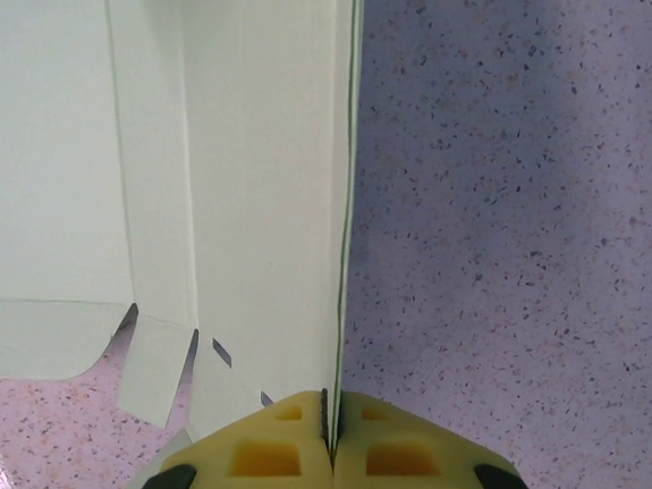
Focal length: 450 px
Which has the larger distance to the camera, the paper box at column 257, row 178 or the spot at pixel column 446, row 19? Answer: The spot at pixel column 446, row 19 is more distant.
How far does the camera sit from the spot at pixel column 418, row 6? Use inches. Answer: The depth is 8.0 inches.
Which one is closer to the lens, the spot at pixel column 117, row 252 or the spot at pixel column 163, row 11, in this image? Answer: Looks like the spot at pixel column 163, row 11.
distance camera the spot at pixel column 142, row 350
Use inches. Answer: 8.0 inches or so.
